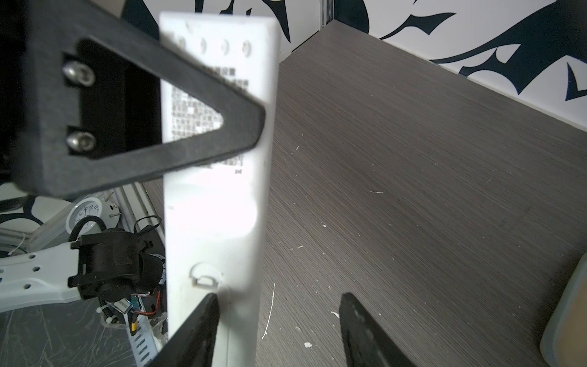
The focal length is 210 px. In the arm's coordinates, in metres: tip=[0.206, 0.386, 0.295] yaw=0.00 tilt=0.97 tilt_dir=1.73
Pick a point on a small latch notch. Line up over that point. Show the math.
Small latch notch: pixel (205, 279)
Spot straight below the gripper: (317, 301)
Gap right in the picture ≈ -0.032 m
Gap up in the picture ≈ 0.009 m
Picture right, in the arm's axes = (cos(yaw), sin(yaw)) = (cos(0.00), sin(0.00)) = (1.000, 0.000)
Picture up, in the arm's axes = (-sin(yaw), cos(yaw)) = (0.000, 1.000)
Move = gap right · picture right + gap up · picture up = -0.032 · (1.000, 0.000) + 0.009 · (0.000, 1.000) = (-0.032, 0.009) m
Target = tip + move = (0.206, 0.386) + (-0.032, 0.009) = (0.174, 0.395) m
Length of the move = √((-0.032)² + 0.009²) = 0.033 m
Lined up already (within 0.02 m)? 0.033 ≥ 0.02, so no
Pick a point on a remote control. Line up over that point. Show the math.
Remote control: pixel (215, 206)
Spot straight below the gripper: (317, 301)
Gap right in the picture ≈ -0.021 m
Gap up in the picture ≈ 0.035 m
Picture right, in the arm's axes = (cos(yaw), sin(yaw)) = (cos(0.00), sin(0.00)) = (1.000, 0.000)
Picture up, in the arm's axes = (-sin(yaw), cos(yaw)) = (0.000, 1.000)
Move = gap right · picture right + gap up · picture up = -0.021 · (1.000, 0.000) + 0.035 · (0.000, 1.000) = (-0.021, 0.035) m
Target = tip + move = (0.206, 0.386) + (-0.021, 0.035) = (0.185, 0.421) m
Length of the move = √((-0.021)² + 0.035²) = 0.041 m
Lined up already (within 0.02 m)? 0.041 ≥ 0.02, so no
